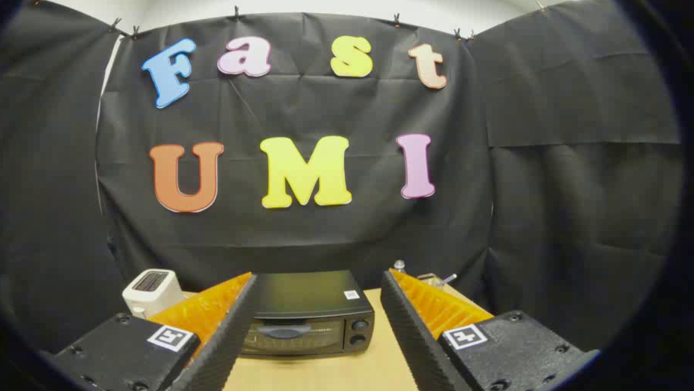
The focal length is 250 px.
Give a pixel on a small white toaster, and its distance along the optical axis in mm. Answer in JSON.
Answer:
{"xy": [153, 289], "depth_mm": 489}

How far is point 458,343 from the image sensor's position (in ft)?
0.207

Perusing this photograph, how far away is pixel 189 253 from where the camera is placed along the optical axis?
2.730ft

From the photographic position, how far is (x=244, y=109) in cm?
89.8

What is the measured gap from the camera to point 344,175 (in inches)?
39.65

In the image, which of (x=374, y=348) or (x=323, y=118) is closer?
(x=374, y=348)

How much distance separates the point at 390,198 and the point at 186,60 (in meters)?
1.183

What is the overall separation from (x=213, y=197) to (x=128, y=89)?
0.755 m

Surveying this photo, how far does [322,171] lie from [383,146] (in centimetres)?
29.3

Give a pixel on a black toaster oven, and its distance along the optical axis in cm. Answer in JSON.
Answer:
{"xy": [307, 314], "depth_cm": 47.1}

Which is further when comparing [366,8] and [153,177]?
[366,8]

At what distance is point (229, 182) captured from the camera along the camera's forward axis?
891mm

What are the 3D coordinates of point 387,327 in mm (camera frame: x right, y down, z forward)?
(133, 464, 642)

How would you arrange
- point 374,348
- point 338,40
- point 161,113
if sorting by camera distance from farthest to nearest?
point 338,40 → point 161,113 → point 374,348

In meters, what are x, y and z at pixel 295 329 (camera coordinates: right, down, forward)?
(-0.093, 0.309, 0.414)

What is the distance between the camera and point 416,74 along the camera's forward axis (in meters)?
1.065

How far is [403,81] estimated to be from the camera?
3.453ft

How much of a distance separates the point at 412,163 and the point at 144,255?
128.8 cm

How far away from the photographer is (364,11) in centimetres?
97.3
